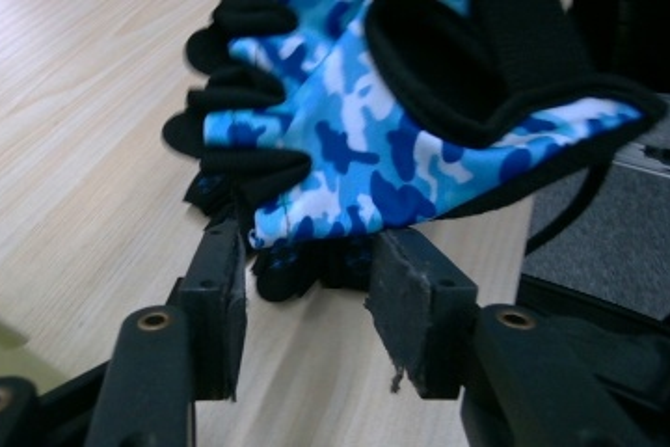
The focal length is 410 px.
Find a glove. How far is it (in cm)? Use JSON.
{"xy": [434, 135], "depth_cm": 9.8}
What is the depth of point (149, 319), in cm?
7.1
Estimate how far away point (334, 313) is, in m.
0.15
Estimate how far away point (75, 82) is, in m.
0.23
